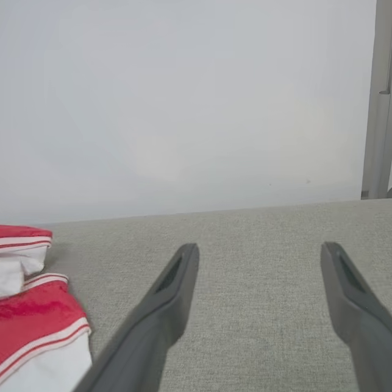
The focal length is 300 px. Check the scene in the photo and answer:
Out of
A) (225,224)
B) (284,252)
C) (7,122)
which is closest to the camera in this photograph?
(284,252)

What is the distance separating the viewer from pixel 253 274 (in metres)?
0.291

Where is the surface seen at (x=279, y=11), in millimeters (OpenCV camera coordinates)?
(119, -265, 416)

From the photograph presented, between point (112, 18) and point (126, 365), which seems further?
point (112, 18)

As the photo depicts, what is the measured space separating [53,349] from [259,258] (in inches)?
7.60

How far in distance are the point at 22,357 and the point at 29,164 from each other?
47.3 centimetres

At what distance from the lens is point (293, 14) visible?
0.414 metres

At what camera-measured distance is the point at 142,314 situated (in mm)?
80

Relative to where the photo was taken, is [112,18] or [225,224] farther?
[112,18]

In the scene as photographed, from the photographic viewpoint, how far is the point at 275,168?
540mm

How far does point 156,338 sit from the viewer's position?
7.8 centimetres

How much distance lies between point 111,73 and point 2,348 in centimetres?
40.8

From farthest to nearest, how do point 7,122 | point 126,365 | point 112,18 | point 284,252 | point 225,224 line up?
point 7,122
point 112,18
point 225,224
point 284,252
point 126,365

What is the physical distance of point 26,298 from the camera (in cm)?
30.5

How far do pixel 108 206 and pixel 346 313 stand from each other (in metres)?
0.625

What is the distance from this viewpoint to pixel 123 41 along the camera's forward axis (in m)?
0.486

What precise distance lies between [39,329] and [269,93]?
42.3 centimetres

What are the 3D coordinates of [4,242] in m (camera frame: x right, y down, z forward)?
(-0.182, 0.045, 0.322)

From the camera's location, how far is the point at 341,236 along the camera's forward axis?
314 millimetres

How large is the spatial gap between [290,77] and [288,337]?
385 mm

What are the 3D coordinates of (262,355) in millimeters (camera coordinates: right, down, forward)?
(50, 120, 219)

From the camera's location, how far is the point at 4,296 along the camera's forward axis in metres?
0.306

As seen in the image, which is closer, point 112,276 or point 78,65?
point 112,276
